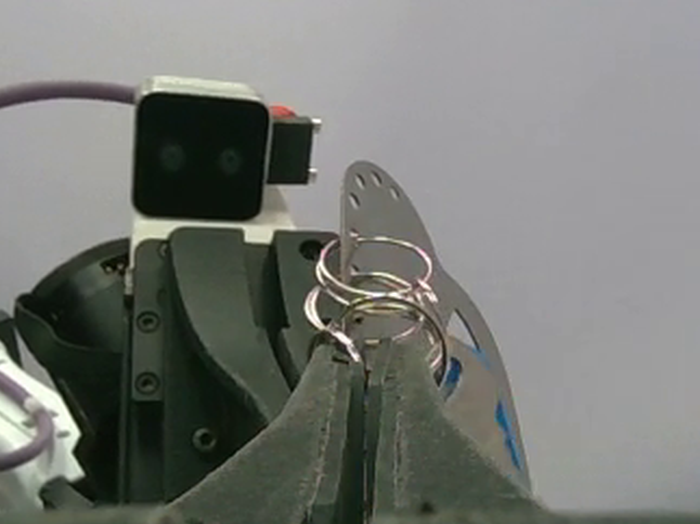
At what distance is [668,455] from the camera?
0.822m

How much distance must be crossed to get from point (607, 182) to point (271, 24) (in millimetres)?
346

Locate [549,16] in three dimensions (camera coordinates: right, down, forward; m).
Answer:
(0.187, -0.231, 0.784)

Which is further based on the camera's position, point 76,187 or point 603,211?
point 603,211

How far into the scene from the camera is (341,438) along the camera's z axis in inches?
3.90

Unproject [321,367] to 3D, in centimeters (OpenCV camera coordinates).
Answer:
(-0.4, 1.6, 13.0)

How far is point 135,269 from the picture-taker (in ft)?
0.814

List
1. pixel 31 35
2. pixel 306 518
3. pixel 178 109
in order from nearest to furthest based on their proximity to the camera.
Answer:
pixel 306 518, pixel 178 109, pixel 31 35

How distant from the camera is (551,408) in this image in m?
0.804

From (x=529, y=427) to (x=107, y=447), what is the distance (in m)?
0.546

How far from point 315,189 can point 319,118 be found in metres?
0.064

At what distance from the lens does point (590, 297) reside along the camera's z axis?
0.804 metres

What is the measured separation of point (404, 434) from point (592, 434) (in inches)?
30.00

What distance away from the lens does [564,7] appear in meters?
0.786

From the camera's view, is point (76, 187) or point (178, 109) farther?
point (76, 187)

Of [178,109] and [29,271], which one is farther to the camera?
[29,271]

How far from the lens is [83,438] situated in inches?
13.42

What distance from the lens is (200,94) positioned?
264mm

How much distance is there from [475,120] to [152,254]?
1.879ft

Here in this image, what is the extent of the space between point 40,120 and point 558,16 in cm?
47.2

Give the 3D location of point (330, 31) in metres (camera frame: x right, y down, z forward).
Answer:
(-0.017, -0.205, 0.758)

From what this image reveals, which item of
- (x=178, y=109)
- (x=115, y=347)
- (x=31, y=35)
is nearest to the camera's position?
(x=178, y=109)

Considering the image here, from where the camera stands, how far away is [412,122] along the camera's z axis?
773 millimetres
